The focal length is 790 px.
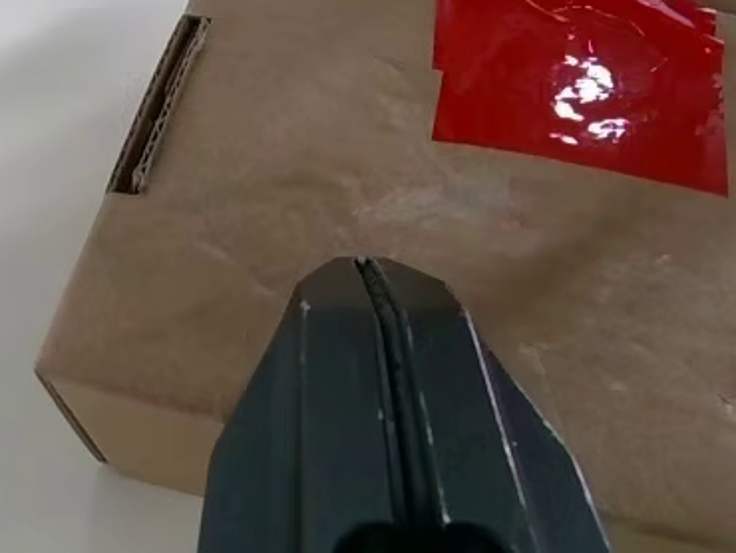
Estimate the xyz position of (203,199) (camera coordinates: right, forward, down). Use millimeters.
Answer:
(-23, 109, -11)

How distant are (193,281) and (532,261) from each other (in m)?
0.046

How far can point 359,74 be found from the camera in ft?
0.394

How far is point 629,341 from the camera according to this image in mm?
104

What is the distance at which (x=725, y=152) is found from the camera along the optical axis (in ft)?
0.394

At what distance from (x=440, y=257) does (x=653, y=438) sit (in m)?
0.035

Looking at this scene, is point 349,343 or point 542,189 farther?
point 542,189

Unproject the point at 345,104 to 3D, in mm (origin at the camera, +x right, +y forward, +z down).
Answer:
(-4, 117, -26)

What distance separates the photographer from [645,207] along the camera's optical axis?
11.4cm

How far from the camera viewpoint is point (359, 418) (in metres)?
0.064

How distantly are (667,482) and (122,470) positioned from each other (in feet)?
0.285

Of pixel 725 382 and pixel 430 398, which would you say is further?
pixel 725 382

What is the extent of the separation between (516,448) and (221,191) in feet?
0.200

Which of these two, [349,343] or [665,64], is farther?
[665,64]

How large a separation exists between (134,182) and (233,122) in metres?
0.017

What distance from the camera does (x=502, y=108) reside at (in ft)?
0.394

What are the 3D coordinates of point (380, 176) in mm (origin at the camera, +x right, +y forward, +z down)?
(2, 113, -15)

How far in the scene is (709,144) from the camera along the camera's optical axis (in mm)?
120

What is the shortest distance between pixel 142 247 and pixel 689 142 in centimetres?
8.2

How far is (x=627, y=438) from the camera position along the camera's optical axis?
0.324 feet

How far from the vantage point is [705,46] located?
0.130 metres
